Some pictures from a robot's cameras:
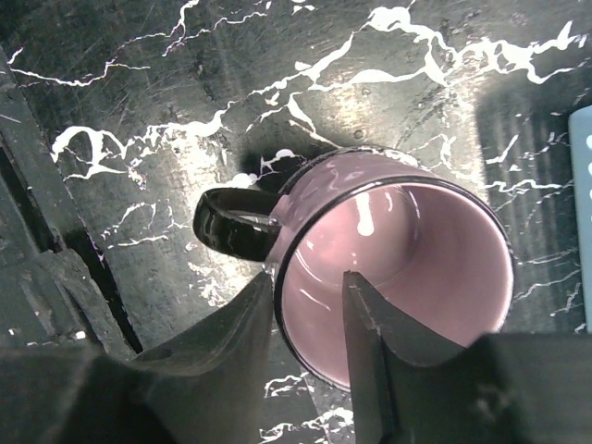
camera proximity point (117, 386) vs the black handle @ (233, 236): point (117, 386)
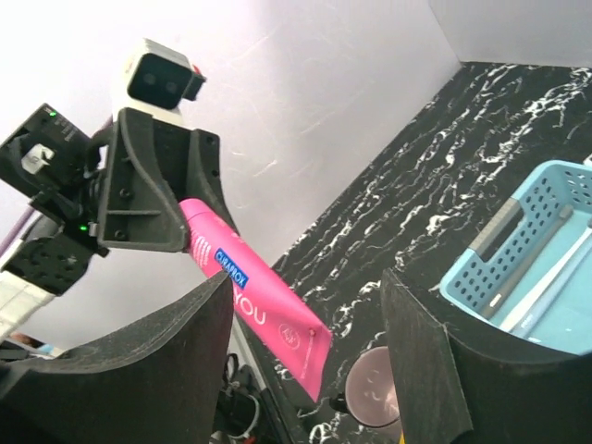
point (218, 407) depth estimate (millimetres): 563
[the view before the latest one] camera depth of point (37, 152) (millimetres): 211
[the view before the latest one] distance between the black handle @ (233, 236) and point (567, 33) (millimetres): 205
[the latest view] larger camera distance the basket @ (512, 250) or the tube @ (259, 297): basket
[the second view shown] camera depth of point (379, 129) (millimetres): 883
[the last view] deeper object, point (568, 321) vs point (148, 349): point (568, 321)
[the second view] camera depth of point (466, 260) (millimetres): 454
